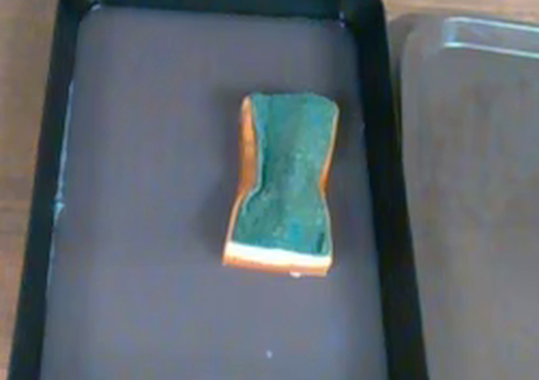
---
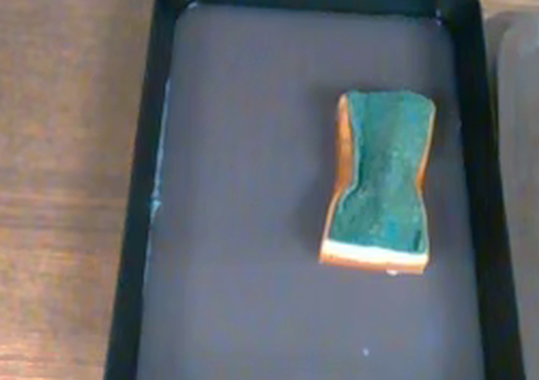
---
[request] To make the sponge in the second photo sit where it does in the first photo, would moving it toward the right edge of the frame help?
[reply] No
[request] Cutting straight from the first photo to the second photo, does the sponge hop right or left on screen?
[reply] Right
